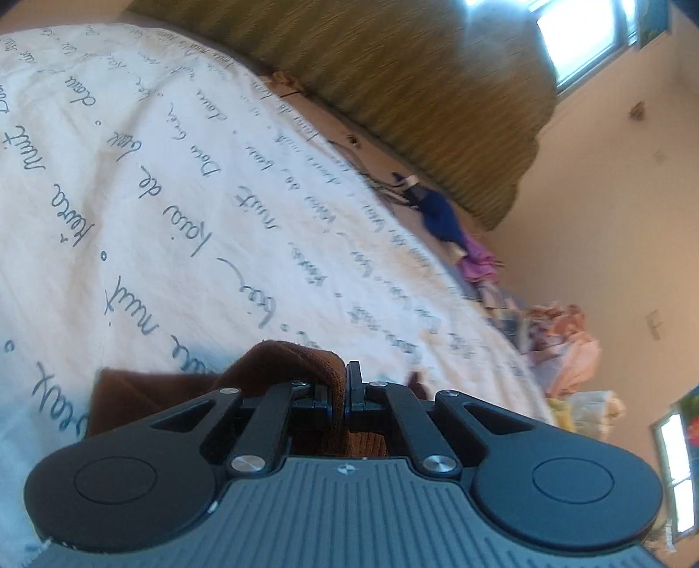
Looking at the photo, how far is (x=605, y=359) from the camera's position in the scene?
4.646 ft

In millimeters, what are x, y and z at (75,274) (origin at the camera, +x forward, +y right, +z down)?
(115, -127, -9)

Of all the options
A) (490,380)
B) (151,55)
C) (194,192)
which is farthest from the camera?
(490,380)

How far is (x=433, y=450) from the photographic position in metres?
0.064

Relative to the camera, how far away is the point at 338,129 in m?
0.790

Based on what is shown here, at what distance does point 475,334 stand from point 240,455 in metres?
0.411

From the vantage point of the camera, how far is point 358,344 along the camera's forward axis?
0.261 meters

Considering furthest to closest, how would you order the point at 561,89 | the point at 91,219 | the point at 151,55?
the point at 561,89, the point at 151,55, the point at 91,219

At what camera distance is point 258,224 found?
0.782 ft

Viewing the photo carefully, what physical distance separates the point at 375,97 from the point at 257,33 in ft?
1.363

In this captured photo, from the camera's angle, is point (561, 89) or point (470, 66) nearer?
point (470, 66)

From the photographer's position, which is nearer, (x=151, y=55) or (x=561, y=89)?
(x=151, y=55)

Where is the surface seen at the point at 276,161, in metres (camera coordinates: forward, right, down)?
(0.298, -0.066, -0.130)

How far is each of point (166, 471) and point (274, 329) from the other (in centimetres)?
15.4

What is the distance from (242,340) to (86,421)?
0.103 m

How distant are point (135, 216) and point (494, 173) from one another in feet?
5.330

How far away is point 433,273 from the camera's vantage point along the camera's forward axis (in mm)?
400

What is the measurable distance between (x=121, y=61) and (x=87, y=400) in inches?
11.64

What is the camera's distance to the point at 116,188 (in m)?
0.149

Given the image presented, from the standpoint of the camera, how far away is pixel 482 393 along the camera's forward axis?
359mm

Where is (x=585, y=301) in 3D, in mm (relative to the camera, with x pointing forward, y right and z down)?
(1538, 1437, 51)

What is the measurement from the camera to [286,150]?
12.62 inches

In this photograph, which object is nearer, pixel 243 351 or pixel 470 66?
pixel 243 351
